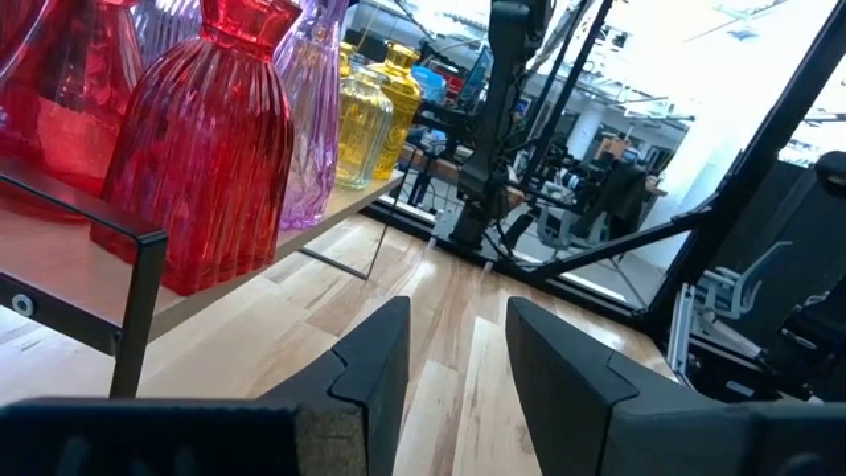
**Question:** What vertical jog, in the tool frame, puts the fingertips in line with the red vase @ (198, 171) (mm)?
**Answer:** 27 mm up

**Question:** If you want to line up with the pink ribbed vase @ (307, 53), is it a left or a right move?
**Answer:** Left

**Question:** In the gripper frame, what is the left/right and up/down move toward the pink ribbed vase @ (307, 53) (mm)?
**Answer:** 72 mm left and 72 mm up

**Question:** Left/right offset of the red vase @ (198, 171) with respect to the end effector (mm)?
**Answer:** 92 mm left

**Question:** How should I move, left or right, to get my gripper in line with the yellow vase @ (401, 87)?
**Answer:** Left

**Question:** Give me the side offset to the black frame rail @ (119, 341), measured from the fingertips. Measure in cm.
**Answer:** 10.6 cm left

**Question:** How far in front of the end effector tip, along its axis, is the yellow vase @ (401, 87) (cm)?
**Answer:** 31.6 cm

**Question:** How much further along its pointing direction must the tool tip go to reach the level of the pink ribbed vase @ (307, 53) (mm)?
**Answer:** 145 mm

